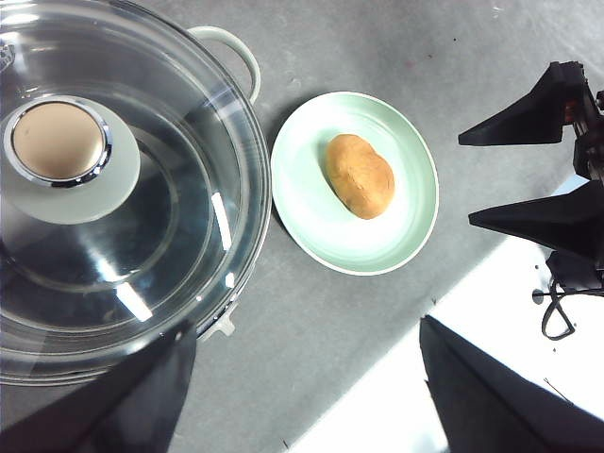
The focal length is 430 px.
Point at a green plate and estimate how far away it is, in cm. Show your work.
Pixel: (355, 245)
Endpoints: (349, 92), (360, 274)
Size in the image = sqrt((360 - 349)^2 + (274 - 92)^2) = 182 px
Actual size: about 20.3 cm
Depth = focal length * actual size / size in the image = 430 * 20.3 / 182 = 48.0 cm
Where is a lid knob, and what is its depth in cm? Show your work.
Pixel: (59, 139)
Endpoints: (60, 101), (60, 186)
Size in the image = 186 - 101 = 85 px
Actual size: about 4.2 cm
Depth = focal length * actual size / size in the image = 430 * 4.2 / 85 = 21.2 cm
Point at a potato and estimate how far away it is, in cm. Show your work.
Pixel: (361, 176)
Endpoints: (329, 144), (387, 206)
Size in the image = sqrt((387 - 329)^2 + (206 - 144)^2) = 85 px
Actual size: about 9.0 cm
Depth = focal length * actual size / size in the image = 430 * 9.0 / 85 = 45.5 cm
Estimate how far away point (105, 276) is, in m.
0.352
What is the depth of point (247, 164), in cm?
31.1
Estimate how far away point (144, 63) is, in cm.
31.0
